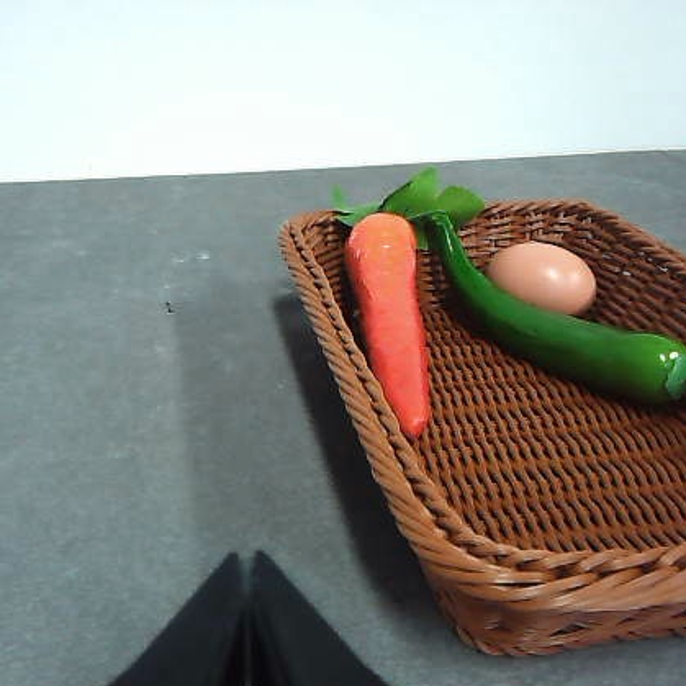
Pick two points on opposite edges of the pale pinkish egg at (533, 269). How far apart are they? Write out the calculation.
Real size: about 5.7 cm
Edge pixels: (499, 252), (593, 299)
Size in pixels = sqrt((593 - 499)^2 + (299 - 252)^2) = 105 px
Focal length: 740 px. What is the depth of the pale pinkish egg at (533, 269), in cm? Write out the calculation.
Distance = focal length * real size / size in pixels = 740 * 5.7 / 105 = 40.2 cm
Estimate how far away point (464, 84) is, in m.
0.708
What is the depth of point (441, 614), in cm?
26.8
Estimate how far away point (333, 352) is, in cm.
30.4
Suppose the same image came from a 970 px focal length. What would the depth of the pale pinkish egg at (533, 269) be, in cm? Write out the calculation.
Distance = focal length * real size / size in pixels = 970 * 5.7 / 105 = 52.7 cm
